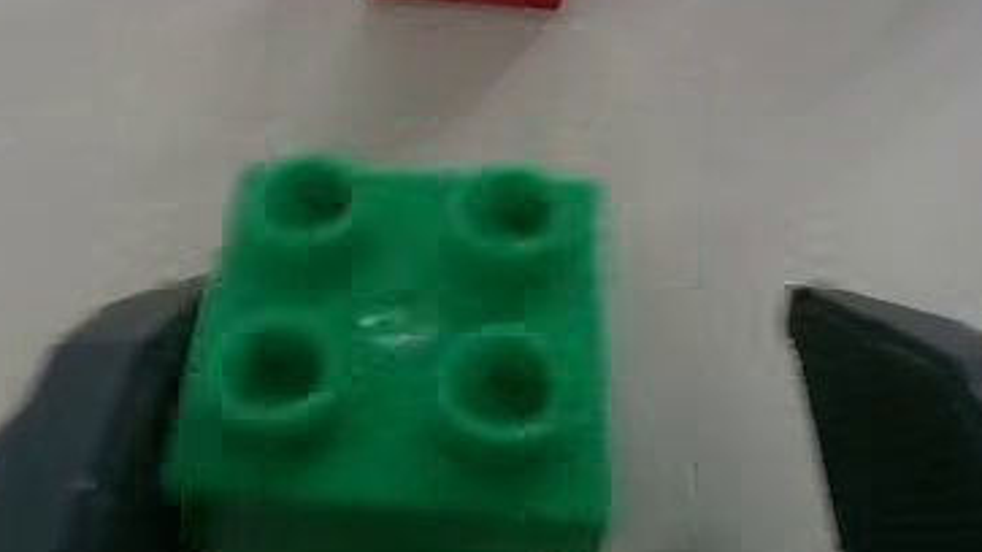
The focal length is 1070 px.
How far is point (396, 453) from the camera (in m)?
0.073
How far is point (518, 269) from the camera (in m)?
0.082
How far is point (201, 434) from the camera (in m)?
0.076
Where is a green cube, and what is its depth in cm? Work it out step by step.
Pixel: (393, 474)
Edge pixels: (182, 400), (608, 435)
Apparent span = sqrt((608 - 182)**2 + (435 - 400)**2) = 427 px
Real span ~ 3.0 cm
Distance from the camera = focal length * real span / apparent span = 1070 * 3.0 / 427 = 7.5 cm
